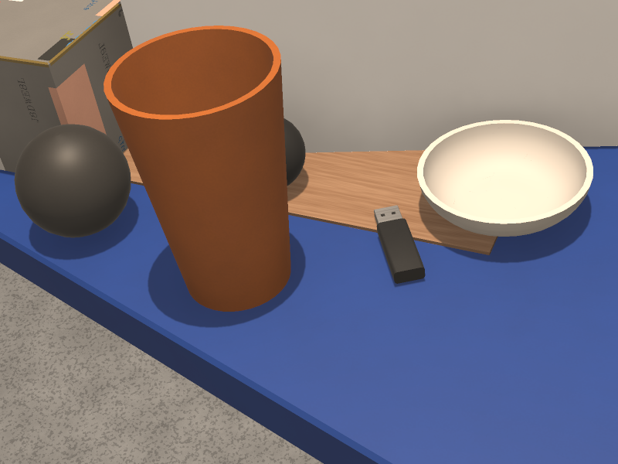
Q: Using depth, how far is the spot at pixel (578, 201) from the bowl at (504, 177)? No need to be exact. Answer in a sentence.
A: The estimated distance from the bowl at (504, 177) to the spot at pixel (578, 201) is 0.05 m.
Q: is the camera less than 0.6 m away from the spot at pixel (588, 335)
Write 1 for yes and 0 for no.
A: 1
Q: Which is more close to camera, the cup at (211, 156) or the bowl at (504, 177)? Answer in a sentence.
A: Out of the cup at (211, 156) and the bowl at (504, 177), closest to the camera is the cup.
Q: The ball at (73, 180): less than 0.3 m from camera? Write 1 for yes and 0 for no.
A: 0
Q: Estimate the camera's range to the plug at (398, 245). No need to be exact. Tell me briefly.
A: The depth of the plug at (398, 245) is 0.43 m.
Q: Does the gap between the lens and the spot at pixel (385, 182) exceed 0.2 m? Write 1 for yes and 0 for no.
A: 1
